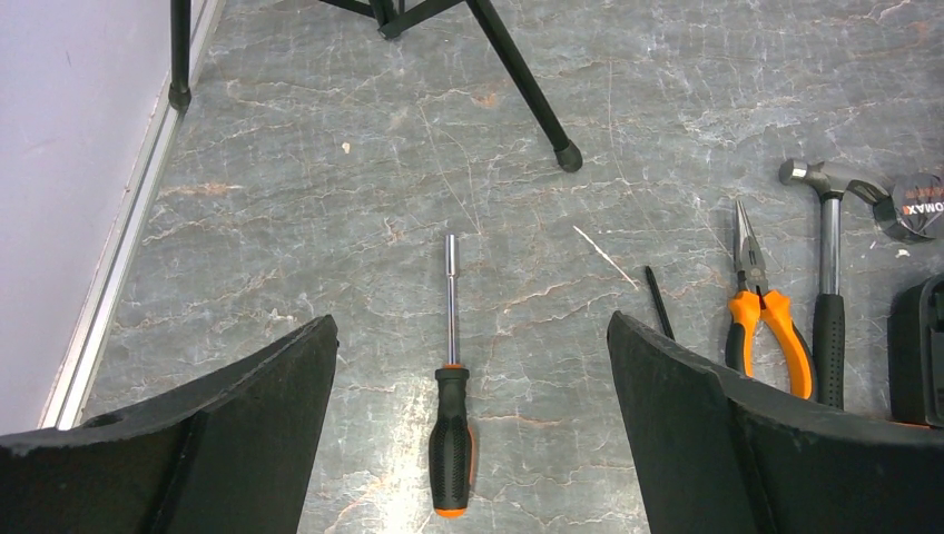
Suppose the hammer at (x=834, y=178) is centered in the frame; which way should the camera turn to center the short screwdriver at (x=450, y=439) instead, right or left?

left

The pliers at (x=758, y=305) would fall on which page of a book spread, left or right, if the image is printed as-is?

right

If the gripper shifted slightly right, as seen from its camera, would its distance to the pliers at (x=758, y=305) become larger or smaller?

smaller

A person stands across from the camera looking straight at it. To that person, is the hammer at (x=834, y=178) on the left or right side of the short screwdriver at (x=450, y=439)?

left

